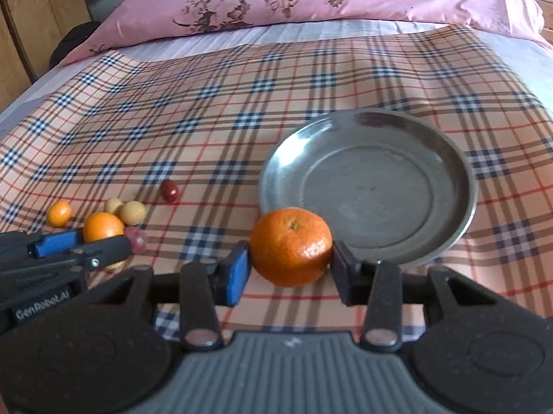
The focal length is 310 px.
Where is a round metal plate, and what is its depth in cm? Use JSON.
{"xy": [464, 184], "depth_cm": 26.3}
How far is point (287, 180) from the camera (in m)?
0.320
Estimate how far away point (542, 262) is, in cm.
19.4
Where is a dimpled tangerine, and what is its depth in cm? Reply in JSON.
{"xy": [291, 246], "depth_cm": 12.2}
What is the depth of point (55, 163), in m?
0.441
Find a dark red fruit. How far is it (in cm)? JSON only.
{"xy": [169, 191], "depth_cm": 32.3}
